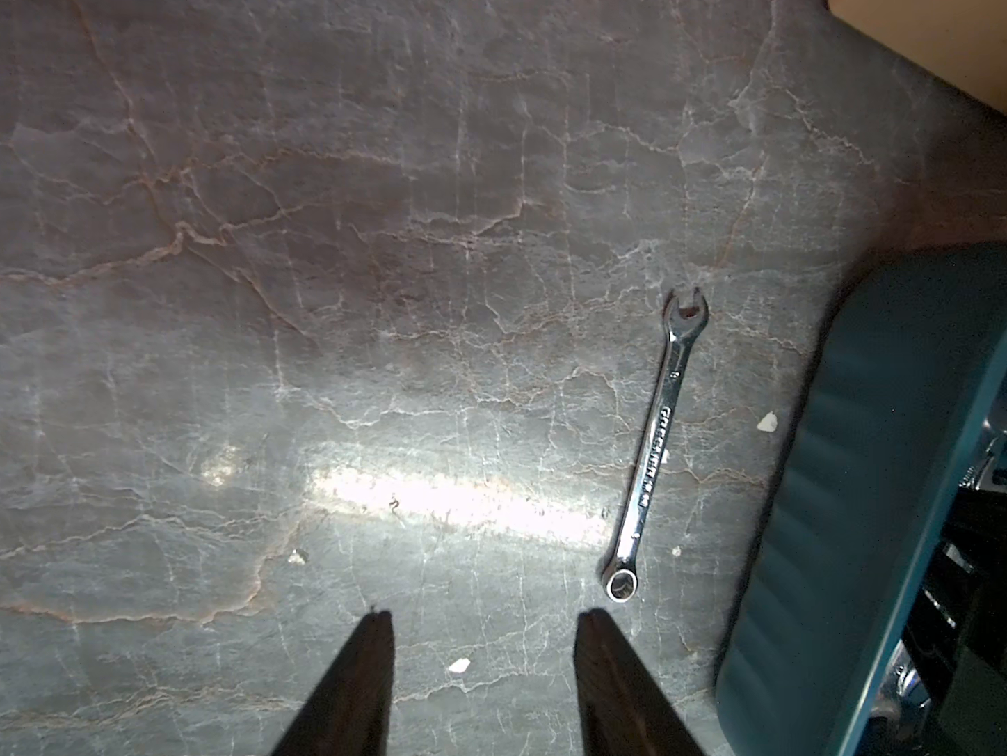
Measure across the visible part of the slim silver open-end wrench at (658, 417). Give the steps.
Real size ≈ 11.7 cm
Edge pixels: (611, 599), (688, 307)
Apparent size = √((688 − 611)² + (599 − 307)²) = 302 px
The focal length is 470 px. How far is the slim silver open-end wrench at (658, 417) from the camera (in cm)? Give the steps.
Distance from the camera = focal length × real size / apparent size = 470 × 11.7 / 302 = 18.2 cm
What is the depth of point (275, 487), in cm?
16.5
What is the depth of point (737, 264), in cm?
17.6
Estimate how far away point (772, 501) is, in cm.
20.4
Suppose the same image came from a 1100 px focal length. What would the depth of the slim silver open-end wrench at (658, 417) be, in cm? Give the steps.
Distance from the camera = focal length × real size / apparent size = 1100 × 11.7 / 302 = 42.6 cm
